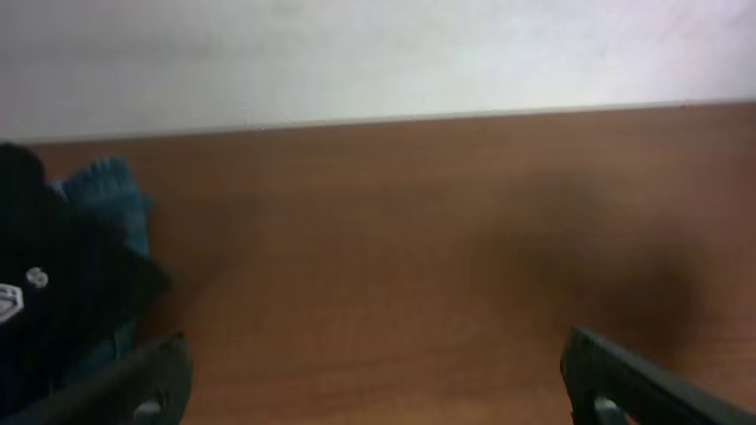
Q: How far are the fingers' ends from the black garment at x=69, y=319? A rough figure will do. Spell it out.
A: thirty centimetres
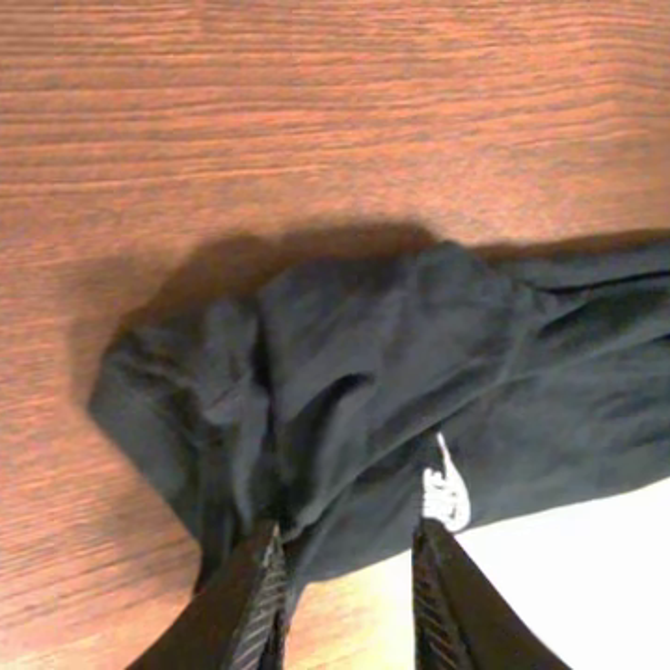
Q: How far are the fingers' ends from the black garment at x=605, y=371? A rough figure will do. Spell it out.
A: twenty-four centimetres
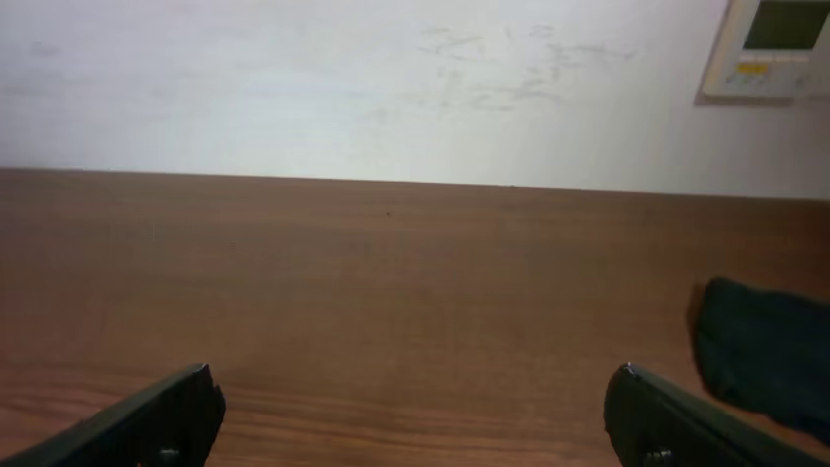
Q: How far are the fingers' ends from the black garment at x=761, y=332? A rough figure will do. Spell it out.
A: thirty-nine centimetres
